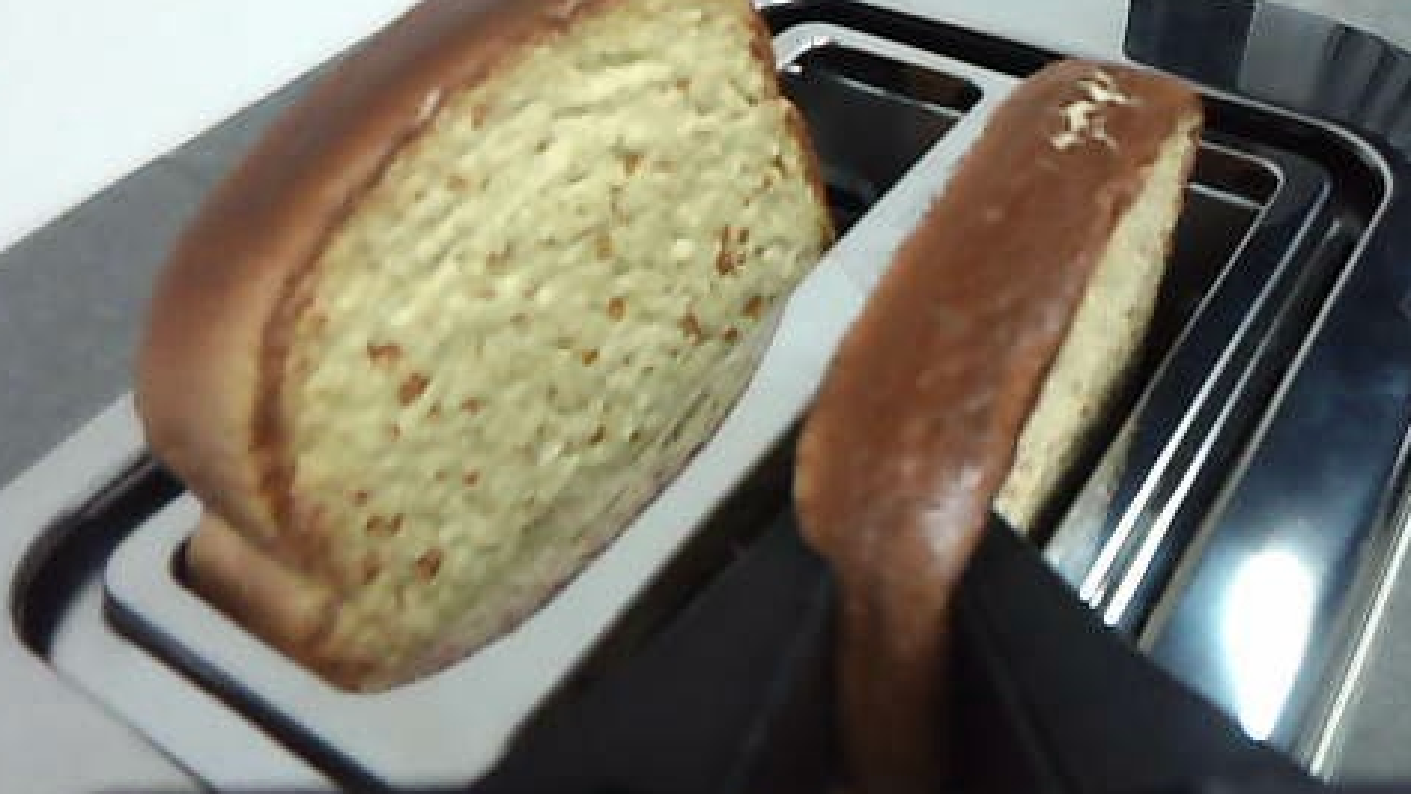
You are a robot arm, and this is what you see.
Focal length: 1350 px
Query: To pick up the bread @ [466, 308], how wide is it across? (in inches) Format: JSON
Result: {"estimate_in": 2.6}
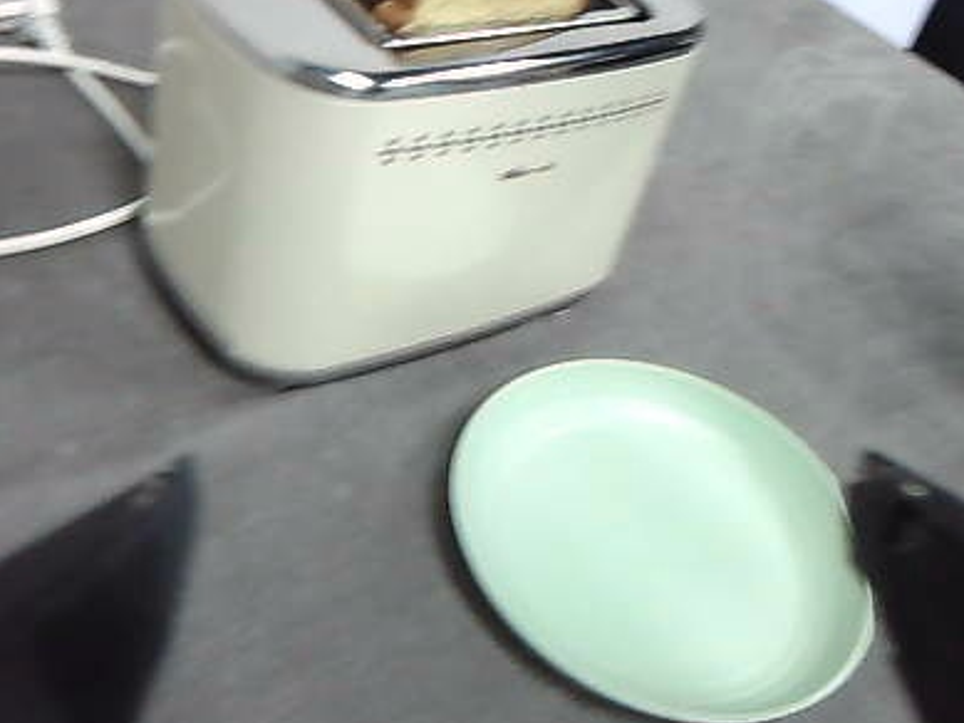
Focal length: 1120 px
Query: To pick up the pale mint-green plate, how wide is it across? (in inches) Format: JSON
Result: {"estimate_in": 8.0}
